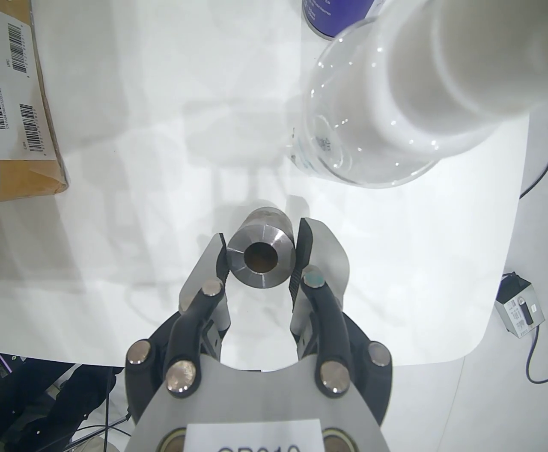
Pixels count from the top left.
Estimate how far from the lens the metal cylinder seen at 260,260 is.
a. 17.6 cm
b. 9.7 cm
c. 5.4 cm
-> b
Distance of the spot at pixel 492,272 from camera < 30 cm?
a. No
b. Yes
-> b
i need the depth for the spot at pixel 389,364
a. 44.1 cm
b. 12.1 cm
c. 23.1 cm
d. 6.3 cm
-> d
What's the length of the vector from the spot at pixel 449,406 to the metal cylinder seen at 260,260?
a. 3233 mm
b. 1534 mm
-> b
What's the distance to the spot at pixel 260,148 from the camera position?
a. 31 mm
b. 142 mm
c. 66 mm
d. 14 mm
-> b
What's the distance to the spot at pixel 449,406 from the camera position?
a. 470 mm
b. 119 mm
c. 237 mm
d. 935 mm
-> d
